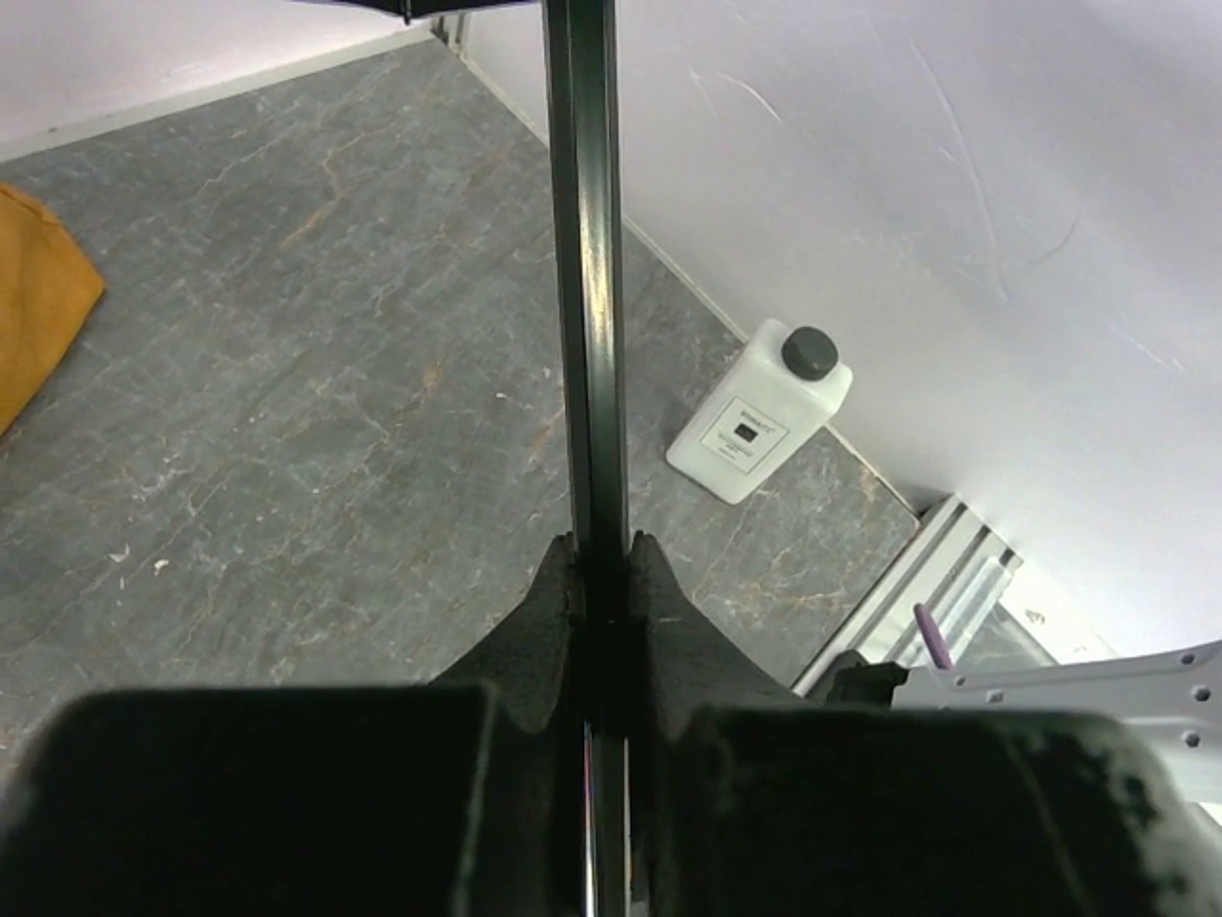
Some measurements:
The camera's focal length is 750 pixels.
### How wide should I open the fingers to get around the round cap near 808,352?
33 mm

